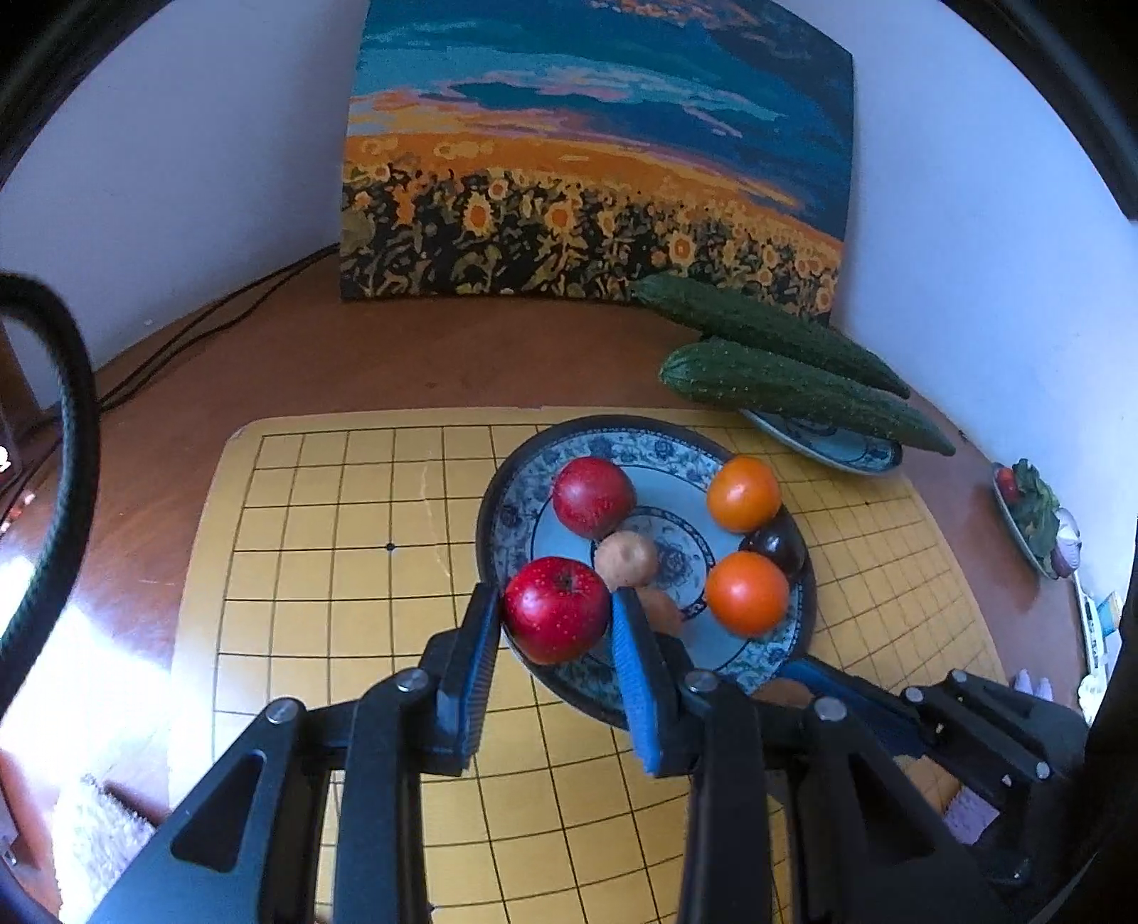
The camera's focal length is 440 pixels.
Which has the lower depth value, the sunflower painting at 575,148 or the yellow grid board at 333,546?
The yellow grid board.
Does the red apple at 559,608 measure wider than 2 inches across?
No.
what depth is the red apple at 559,608 at
In inches, please.
~4.2 inches.
